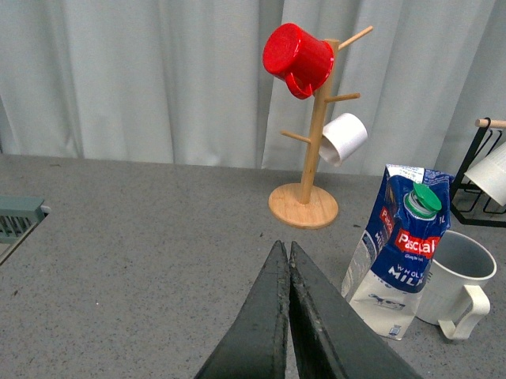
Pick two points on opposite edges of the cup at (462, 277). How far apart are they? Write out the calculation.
Actual size ≈ 12.2 cm
Edge pixels: (445, 336), (474, 240)
Size in pixels = √((474 - 445)² + (336 - 240)²) = 100 px
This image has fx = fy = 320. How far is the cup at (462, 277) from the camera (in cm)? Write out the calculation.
Depth = focal length × actual size / size in pixels = 320 × 12.2 / 100 = 39.0 cm
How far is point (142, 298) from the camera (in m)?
0.412
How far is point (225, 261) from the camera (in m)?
0.474
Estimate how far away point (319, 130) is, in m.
0.503
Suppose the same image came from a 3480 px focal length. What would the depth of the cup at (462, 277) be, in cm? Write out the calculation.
Depth = focal length × actual size / size in pixels = 3480 × 12.2 / 100 = 424.6 cm
